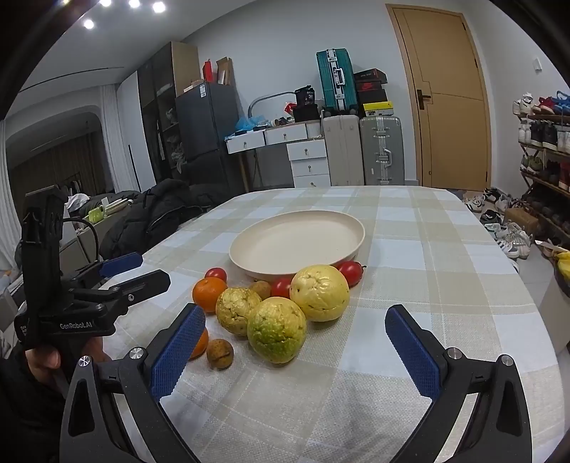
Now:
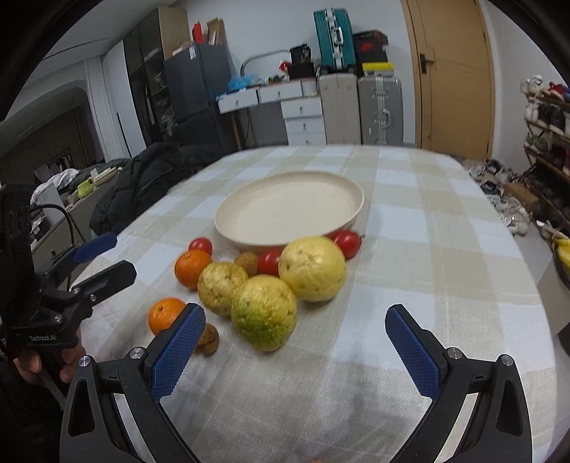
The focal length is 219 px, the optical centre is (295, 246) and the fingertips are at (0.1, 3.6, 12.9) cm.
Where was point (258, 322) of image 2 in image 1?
[273, 334]
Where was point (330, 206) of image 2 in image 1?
[335, 240]
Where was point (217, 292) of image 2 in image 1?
[234, 311]
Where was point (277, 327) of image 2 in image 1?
[289, 339]
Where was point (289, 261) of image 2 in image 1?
[299, 285]
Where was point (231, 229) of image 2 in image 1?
[245, 260]
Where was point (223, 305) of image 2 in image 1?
[239, 323]
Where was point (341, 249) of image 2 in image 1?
[344, 277]
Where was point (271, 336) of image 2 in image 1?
[283, 347]
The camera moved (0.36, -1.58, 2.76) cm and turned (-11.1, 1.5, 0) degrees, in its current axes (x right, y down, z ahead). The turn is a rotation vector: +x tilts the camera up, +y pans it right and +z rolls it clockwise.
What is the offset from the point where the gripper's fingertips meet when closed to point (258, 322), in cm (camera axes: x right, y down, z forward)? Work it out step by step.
Match in image 1: (273, 334)
Lens distortion: small
Corrected for the turn = (273, 334) rotated by (11.1, -1.5, 0) degrees = (269, 288)
Shift in y = 288 − 322 = -34 px
Pixels from centre = 288 − 246 = 42 px
Depth = (focal length × move down − pixels from centre × move ahead) / shift = (219 × (-1.58) − 42 × 2.76) / (-34) = (-346.02 − 115.92) / (-34) = -461.94 / (-34) = 13.6 cm
Right of the camera ≈ -2.4 cm
Down from the camera ≈ 5.0 cm
Offset = (right, down, depth) − fingertips = (-2.4, 5.0, 13.6) − (0.1, 3.6, 12.9) = (-2.5, 1.4, 0.7) cm
Between the fingers? maybe
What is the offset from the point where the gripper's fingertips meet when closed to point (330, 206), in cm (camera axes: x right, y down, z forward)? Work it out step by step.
Match in image 1: (335, 240)
Lens distortion: small
Corrected for the turn = (335, 240) rotated by (11.1, -1.5, 0) degrees = (330, 197)
Shift in y = 197 − 206 = -9 px, too small to triangulate
Depth by eye ≈ 33.0 cm
Right of the camera ≈ 5.4 cm
Down from the camera ≈ -6.2 cm
Offset = (right, down, depth) − fingertips = (5.4, -6.2, 33.0) − (0.1, 3.6, 12.9) = (5.3, -9.8, 20.1) cm
Between the fingers? no
